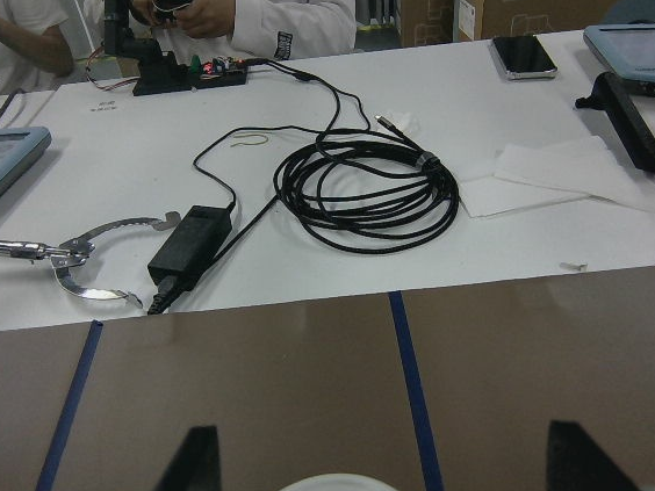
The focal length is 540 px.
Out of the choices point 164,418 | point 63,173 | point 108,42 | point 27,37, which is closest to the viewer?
point 164,418

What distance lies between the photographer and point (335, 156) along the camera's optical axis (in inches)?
28.04

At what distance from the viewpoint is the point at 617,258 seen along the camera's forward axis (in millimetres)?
538

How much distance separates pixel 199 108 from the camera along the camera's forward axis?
35.08 inches

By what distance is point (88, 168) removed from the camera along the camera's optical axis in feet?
2.546

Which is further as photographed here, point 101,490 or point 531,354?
point 531,354

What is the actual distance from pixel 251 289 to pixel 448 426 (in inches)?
10.93

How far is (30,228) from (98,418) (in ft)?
1.306

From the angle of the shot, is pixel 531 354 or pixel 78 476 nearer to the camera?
pixel 78 476

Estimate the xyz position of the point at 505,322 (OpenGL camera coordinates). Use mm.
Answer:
(132, -57, -397)

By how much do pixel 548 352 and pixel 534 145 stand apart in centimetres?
40.9

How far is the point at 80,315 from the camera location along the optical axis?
1.812 ft

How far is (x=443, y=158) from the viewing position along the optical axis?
2.320 feet

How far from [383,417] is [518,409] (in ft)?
0.283

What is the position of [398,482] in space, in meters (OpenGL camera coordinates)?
(0.042, -0.139, -0.317)

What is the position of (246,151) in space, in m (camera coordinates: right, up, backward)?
(-0.115, 0.134, -0.773)

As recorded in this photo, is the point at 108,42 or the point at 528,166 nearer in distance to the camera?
the point at 528,166

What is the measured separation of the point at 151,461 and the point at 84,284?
0.298 metres

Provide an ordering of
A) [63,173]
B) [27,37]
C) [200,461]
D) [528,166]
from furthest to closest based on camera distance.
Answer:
1. [27,37]
2. [63,173]
3. [528,166]
4. [200,461]

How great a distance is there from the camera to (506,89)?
0.834 m

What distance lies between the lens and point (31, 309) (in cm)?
56.7

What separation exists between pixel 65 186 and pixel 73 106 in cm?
27.1

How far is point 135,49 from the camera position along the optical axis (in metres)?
0.936
